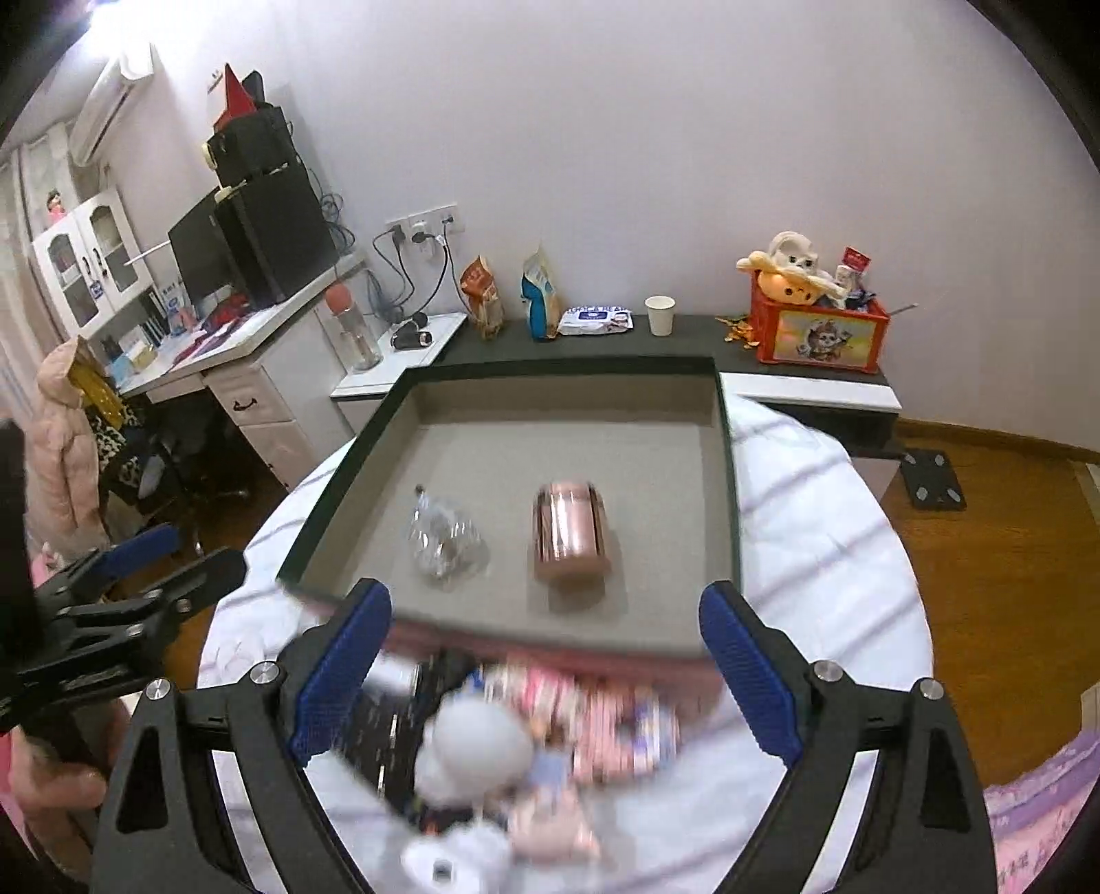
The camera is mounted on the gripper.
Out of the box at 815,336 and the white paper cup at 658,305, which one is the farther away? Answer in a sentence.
Measured from the camera, the farther of the box at 815,336 and the white paper cup at 658,305 is the white paper cup.
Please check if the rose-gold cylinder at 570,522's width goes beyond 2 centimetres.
Yes.
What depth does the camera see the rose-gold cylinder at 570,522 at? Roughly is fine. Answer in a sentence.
The distance between the camera and the rose-gold cylinder at 570,522 comes out to 24 centimetres.
